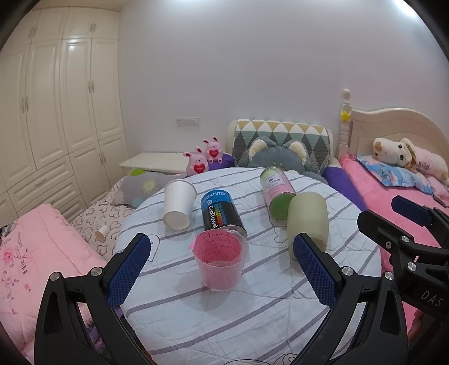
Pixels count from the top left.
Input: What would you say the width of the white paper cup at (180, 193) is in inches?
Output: 2.2
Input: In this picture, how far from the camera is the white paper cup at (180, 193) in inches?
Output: 13.2
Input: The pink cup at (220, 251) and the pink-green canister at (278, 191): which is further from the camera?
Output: pink-green canister
